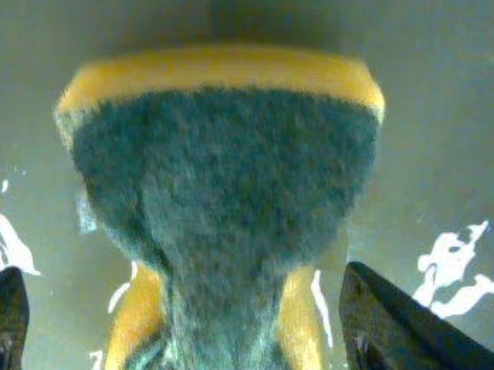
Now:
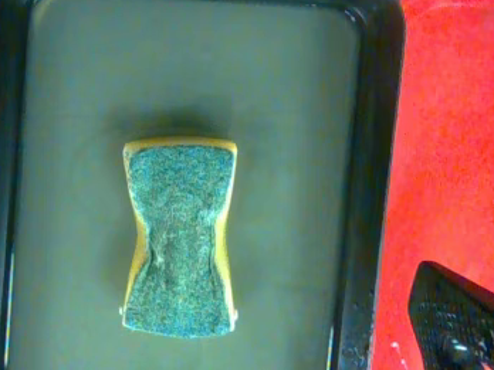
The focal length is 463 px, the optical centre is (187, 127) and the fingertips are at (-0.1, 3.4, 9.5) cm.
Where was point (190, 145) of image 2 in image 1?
[248, 87]
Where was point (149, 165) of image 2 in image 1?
[126, 144]
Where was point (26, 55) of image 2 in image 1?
out of view
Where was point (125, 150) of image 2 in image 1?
[61, 109]
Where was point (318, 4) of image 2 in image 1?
out of view
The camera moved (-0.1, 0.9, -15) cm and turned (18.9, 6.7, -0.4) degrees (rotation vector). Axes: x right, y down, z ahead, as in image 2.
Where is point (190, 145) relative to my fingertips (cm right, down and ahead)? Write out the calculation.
Match in image 1: (248, 87)
Lens distortion: small
Corrected for the turn = (248, 87) rotated by (-18.9, -6.7, 0.4) degrees = (194, 242)
Shift in y = 242 − 145 = 97 px
Pixels from centre = 242 − 127 = 115 px
Depth = (focal length × move down − pixels from centre × move ahead) / shift = (463 × 0.9 − 115 × (-15)) / 97 = (416.7 − (-1725)) / 97 = 2141.7 / 97 = 22.1 cm
Right of the camera = (x − centre x) × depth / focal length = (190 − 187) × 22.1 / 463 = 0.1 cm
Down from the camera = (y − centre y) × depth / focal length = (145 − 127) × 22.1 / 463 = 0.9 cm
Offset = (right, down, depth) − fingertips = (0.1, 0.9, 22.1) − (-0.1, 3.4, 9.5) = (0.2, -2.5, 12.6) cm
Between the fingers? no
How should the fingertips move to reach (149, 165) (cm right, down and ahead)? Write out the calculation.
Match in image 1: (126, 144)
Lens distortion: small
Corrected for the turn = (126, 144) rotated by (-18.9, -6.7, 0.4) degrees = (62, 307)
Shift in y = 307 − 165 = 142 px
Pixels from centre = 307 − 127 = 180 px
Depth = (focal length × move down − pixels from centre × move ahead) / shift = (463 × 0.9 − 180 × (-15)) / 142 = (416.7 − (-2700)) / 142 = 3116.7 / 142 = 21.9 cm
Right of the camera = (x − centre x) × depth / focal length = (149 − 187) × 21.9 / 463 = -1.8 cm
Down from the camera = (y − centre y) × depth / focal length = (165 − 127) × 21.9 / 463 = 1.8 cm
Offset = (right, down, depth) − fingertips = (-1.8, 1.8, 21.9) − (-0.1, 3.4, 9.5) = (-1.7, -1.6, 12.4) cm
Between the fingers? no
